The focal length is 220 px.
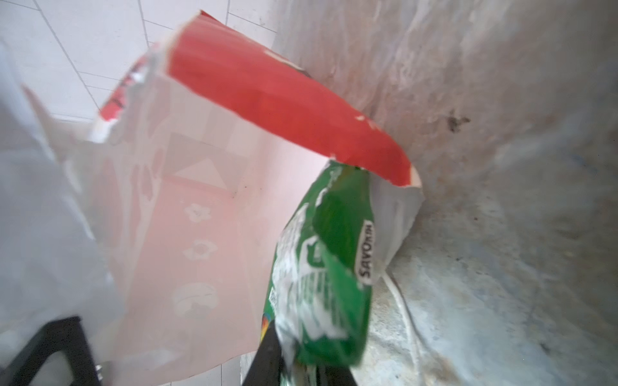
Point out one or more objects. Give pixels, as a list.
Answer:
- green packet [321, 267]

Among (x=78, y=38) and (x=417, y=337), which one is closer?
(x=417, y=337)

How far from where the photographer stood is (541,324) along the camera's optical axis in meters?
0.077

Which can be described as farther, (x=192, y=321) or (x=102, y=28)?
(x=102, y=28)

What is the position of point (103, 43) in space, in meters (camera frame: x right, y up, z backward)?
(-0.330, 0.262, -0.368)

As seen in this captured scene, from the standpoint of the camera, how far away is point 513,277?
0.277 feet

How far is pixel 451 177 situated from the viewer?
0.346 ft

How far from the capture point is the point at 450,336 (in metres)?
0.105

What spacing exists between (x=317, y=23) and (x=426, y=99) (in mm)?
172

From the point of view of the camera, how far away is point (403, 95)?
130 mm

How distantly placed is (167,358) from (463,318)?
0.200m

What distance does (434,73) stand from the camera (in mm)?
113

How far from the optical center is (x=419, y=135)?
0.121 m

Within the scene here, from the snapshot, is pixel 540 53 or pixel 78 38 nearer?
pixel 540 53

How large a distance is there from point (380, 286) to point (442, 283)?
1.68 inches

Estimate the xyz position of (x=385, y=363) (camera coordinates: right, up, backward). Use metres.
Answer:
(0.057, -0.095, -0.141)

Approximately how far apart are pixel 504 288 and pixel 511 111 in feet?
0.216

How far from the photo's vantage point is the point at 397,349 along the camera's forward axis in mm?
132
